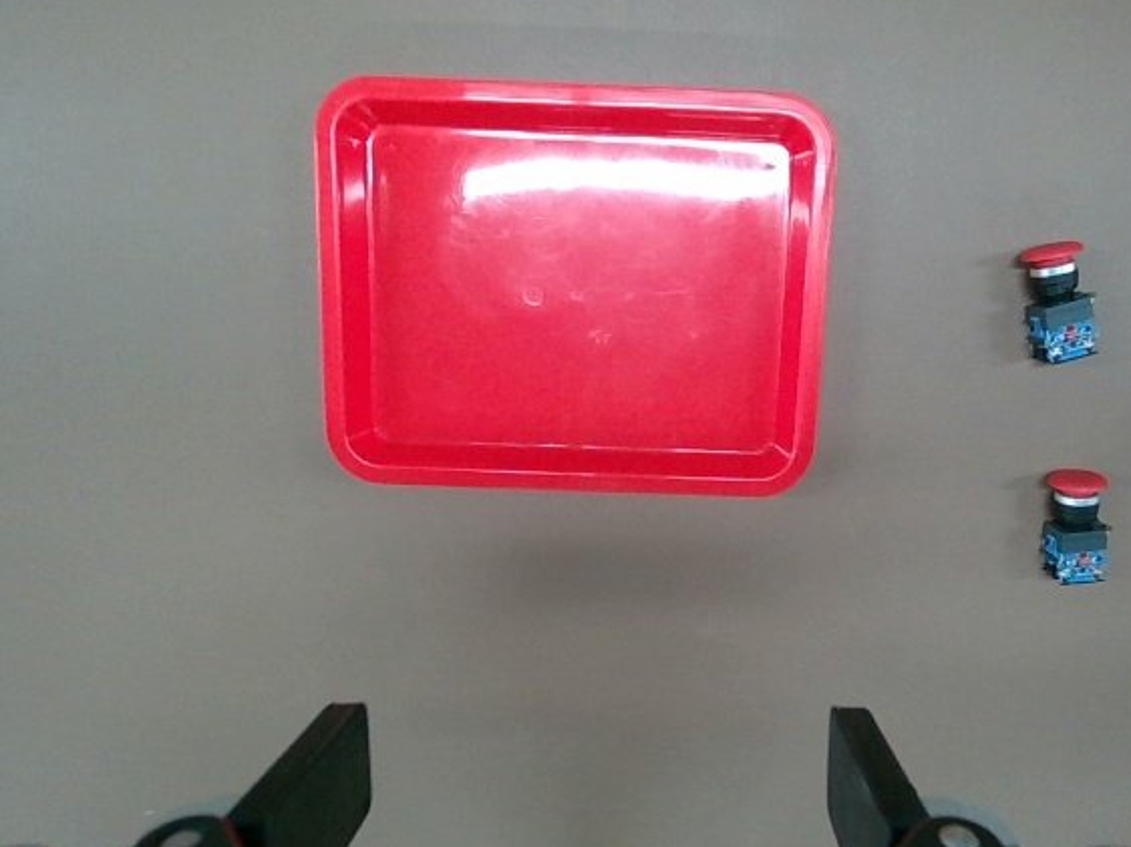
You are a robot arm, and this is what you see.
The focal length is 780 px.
the red tray width (real):
0.330 metres
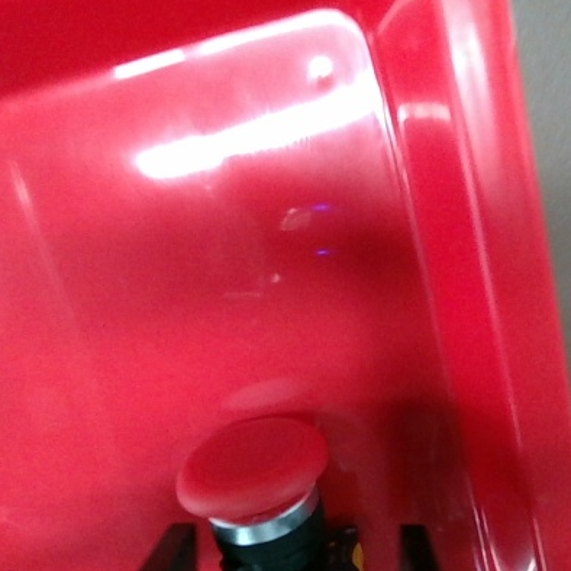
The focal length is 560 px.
the red button width (real):
0.040 metres
